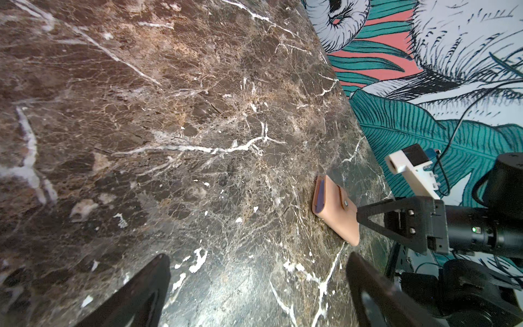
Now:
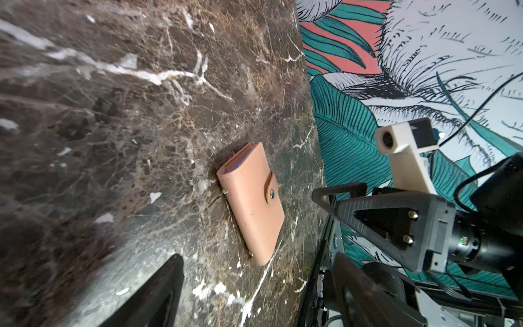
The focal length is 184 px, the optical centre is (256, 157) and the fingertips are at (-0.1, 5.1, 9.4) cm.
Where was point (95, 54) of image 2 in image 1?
[223, 146]
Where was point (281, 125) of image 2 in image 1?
[326, 147]
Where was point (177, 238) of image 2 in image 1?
[269, 232]
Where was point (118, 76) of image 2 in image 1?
[232, 152]
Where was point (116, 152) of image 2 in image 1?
[237, 188]
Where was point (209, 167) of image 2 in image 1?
[279, 189]
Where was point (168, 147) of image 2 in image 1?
[257, 181]
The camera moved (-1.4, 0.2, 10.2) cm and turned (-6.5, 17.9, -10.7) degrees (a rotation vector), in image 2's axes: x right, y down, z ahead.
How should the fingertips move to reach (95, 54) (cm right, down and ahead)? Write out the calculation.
Same point in image 1: (223, 146)
Lens distortion: small
With the camera's turn undone = (223, 146) rotated by (6.5, -17.9, 10.7) degrees = (162, 110)
Parallax in x = 162 - 95 = 67 px
Pixels from centre = 162 - 256 = -94 px
Depth = (focal length · move right - pixels from centre · move ahead) / parallax = (184 · (-1.4) - (-94) · 10.2) / 67 = (-257.6 - (-958.8)) / 67 = 701.2 / 67 = 10.5 cm
Right of the camera ≈ -9.2 cm
Down from the camera ≈ -5.5 cm
Offset = (right, down, depth) - fingertips = (-9.2, -5.5, 10.5) - (-0.1, 5.1, 9.4) = (-9.1, -10.6, 1.1) cm
Between the fingers? no
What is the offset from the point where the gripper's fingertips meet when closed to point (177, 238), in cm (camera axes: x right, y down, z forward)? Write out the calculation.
Same point in image 1: (269, 232)
Lens distortion: small, but non-square pixels can throw off triangulation
Depth ≈ 13.4 cm
Right of the camera ≈ -5.8 cm
Down from the camera ≈ 5.5 cm
Offset = (right, down, depth) - fingertips = (-5.8, 5.5, 13.4) - (-0.1, 5.1, 9.4) = (-5.7, 0.4, 4.0) cm
Between the fingers? no
